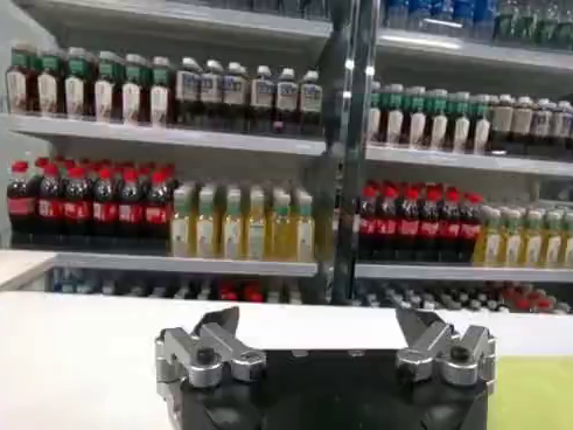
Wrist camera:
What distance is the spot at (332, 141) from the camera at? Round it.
43in.

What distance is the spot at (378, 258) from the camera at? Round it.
48in.

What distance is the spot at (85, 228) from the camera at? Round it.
43in.

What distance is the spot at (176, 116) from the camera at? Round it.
45in.

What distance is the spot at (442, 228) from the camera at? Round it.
48in.

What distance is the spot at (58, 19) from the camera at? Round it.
49in.

